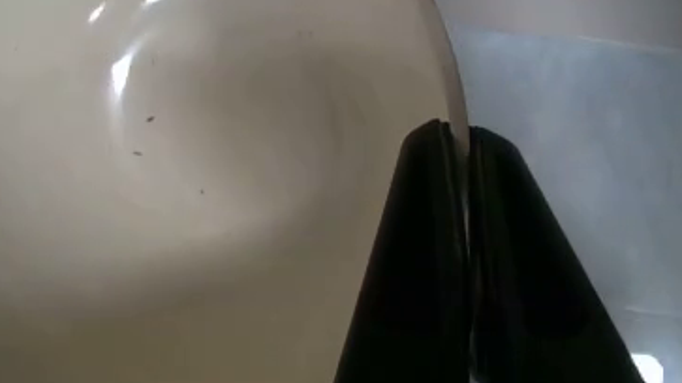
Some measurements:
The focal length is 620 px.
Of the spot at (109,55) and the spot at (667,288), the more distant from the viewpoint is the spot at (667,288).
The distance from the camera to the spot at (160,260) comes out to 0.197 m.
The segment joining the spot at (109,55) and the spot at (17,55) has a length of 0.024 m.
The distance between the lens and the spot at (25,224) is 0.187 m.
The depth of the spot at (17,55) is 0.185 m.
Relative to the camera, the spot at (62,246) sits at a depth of 0.190 m.
